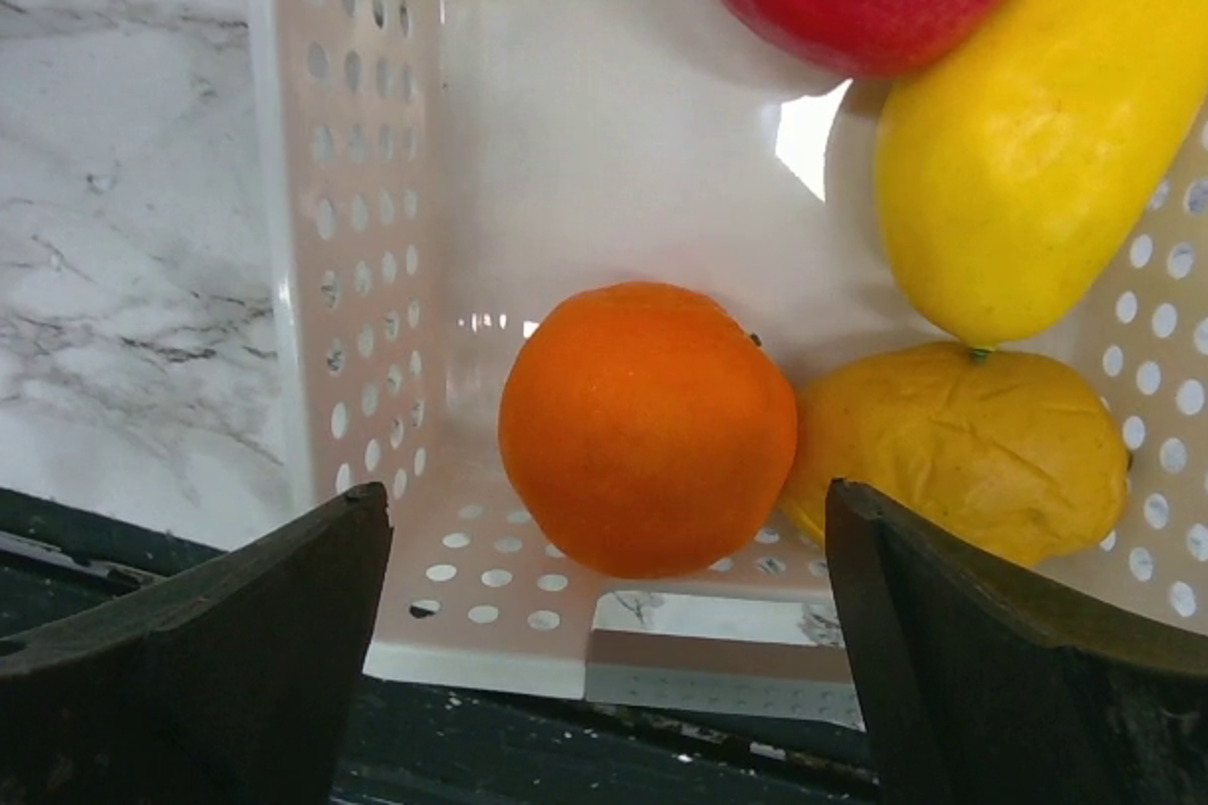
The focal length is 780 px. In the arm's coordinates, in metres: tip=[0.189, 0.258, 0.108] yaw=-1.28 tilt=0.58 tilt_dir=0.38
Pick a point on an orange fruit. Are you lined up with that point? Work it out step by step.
Orange fruit: at (645, 415)
Spot straight below the gripper: (620, 463)
Offset right in the picture: about 0.005 m
Offset up in the picture: about 0.010 m
Picture right, in the arm's axes = (cos(yaw), sin(yaw)) = (cos(-1.28), sin(-1.28)) = (0.287, -0.958)
Picture up, in the arm's axes = (-sin(yaw), cos(yaw)) = (0.958, 0.287)
Move = offset right * picture right + offset up * picture up = 0.005 * (0.287, -0.958) + 0.010 * (0.958, 0.287) = (0.011, -0.002) m
Goal = tip + move = (0.189, 0.258) + (0.011, -0.002) = (0.200, 0.256) m
Length of the move = sqrt(0.011^2 + (-0.002)^2) = 0.011 m
Lined up (within 0.02 m)? 0.011 < 0.02, so yes
